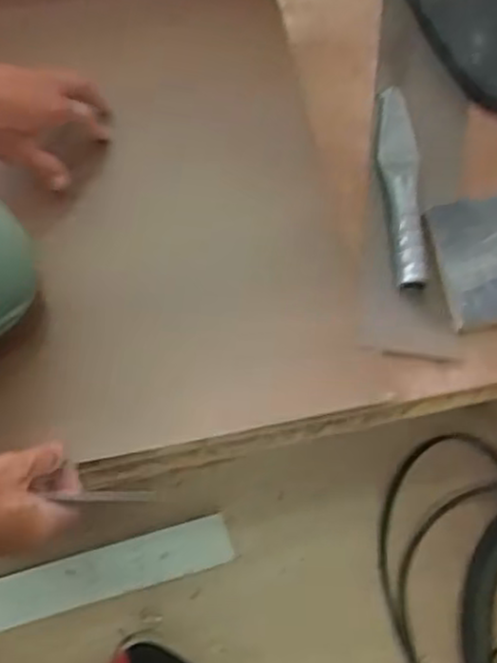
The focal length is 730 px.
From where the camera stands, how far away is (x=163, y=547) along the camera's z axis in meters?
0.863

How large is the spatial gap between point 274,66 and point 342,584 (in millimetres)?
594

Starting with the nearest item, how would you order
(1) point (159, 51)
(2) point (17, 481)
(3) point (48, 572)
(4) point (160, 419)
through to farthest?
(2) point (17, 481) → (4) point (160, 419) → (1) point (159, 51) → (3) point (48, 572)

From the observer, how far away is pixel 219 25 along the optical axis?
29.46 inches

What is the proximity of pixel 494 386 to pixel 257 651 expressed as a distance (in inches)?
17.33

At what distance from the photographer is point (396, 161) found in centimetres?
67.1

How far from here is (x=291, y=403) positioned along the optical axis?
58.8 cm

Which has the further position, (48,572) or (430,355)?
(48,572)

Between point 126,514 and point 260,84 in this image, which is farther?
point 126,514

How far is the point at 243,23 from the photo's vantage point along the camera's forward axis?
29.58 inches

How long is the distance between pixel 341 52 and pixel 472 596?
24.95 inches

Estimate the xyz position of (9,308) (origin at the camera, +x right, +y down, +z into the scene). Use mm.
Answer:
(-181, -18, 550)

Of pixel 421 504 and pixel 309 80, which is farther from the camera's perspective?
pixel 421 504

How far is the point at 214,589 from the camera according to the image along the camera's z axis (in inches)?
34.43

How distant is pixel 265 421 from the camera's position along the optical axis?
58.3 centimetres

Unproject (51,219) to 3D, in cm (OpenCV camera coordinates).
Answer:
(-17.8, -10.1, 65.9)

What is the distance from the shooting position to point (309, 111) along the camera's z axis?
0.725 meters

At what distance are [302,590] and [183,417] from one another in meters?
0.399

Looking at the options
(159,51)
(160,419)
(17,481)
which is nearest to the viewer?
(17,481)

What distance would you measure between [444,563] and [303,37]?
0.632 m

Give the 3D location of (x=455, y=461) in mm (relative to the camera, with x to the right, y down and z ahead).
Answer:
(259, 163, 920)

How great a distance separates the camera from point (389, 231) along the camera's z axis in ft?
2.150

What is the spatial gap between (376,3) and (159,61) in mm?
227
